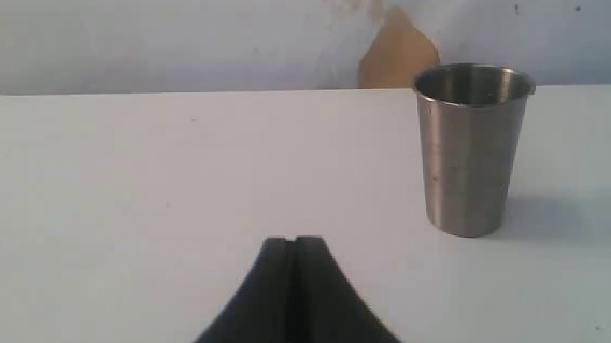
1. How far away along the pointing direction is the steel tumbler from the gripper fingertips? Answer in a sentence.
Counting only the direction the gripper points, the steel tumbler is ahead of the jaw tips by 25.6 centimetres.
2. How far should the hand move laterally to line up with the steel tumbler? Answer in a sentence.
The side-to-side move that centers the gripper on the steel tumbler is 13.5 centimetres right.
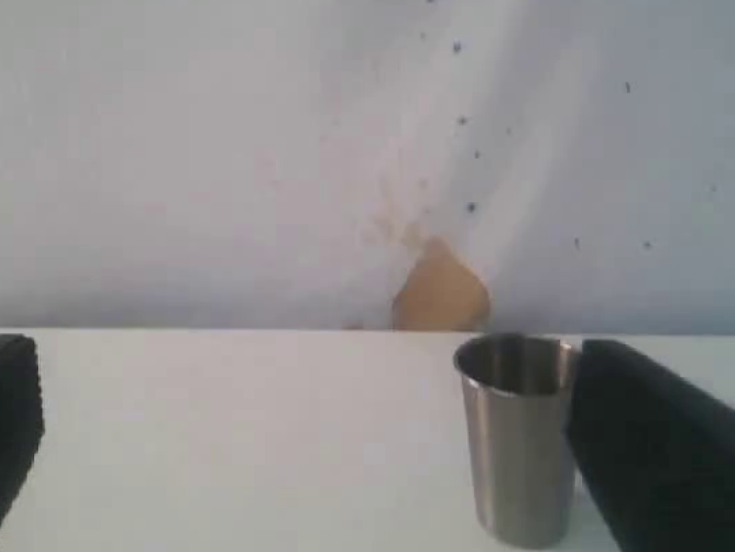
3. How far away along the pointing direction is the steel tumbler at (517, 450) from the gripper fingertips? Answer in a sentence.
Counting only the direction the gripper points, the steel tumbler at (517, 450) is ahead of the jaw tips by 24.1 centimetres.
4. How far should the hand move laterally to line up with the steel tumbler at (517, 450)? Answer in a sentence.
The side-to-side move that centers the gripper on the steel tumbler at (517, 450) is 13.7 centimetres right.
